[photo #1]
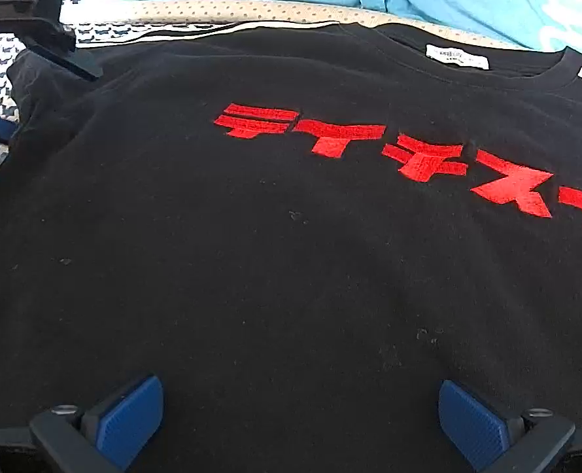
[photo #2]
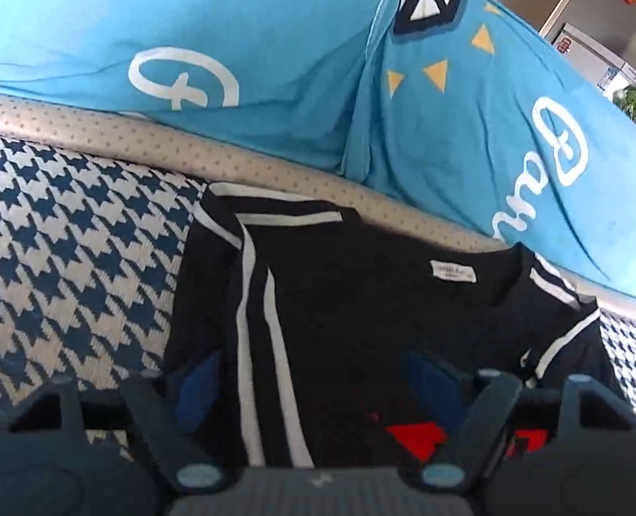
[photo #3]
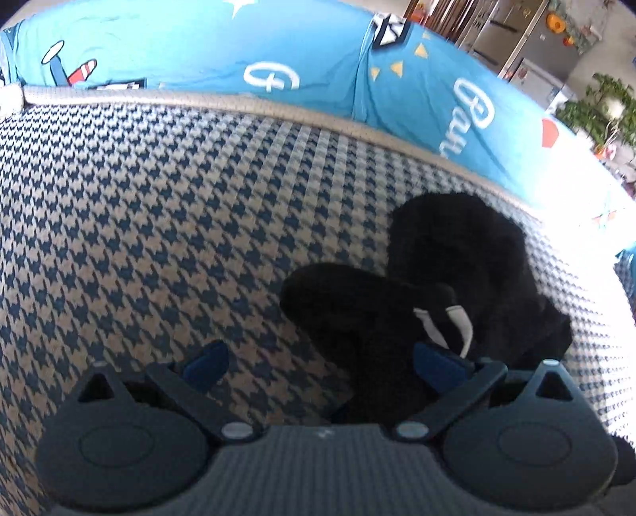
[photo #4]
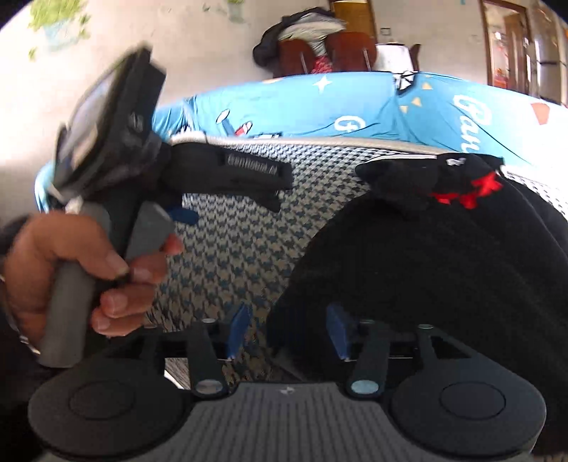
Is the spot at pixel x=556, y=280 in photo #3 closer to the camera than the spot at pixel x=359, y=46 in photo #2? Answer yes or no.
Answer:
No
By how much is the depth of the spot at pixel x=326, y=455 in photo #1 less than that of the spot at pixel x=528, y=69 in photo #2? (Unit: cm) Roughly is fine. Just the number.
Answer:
13
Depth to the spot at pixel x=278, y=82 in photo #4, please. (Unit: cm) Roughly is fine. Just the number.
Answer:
62
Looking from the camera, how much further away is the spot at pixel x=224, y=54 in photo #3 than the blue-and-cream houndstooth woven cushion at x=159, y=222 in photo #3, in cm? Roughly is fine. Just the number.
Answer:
7
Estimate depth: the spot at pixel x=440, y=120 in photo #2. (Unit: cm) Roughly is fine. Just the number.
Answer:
27
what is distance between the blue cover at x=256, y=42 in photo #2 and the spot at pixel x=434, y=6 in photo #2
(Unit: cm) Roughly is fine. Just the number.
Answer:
12
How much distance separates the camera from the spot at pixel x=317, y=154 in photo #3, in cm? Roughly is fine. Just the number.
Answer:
32
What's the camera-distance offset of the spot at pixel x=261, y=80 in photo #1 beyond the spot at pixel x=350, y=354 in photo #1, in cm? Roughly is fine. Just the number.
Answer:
13
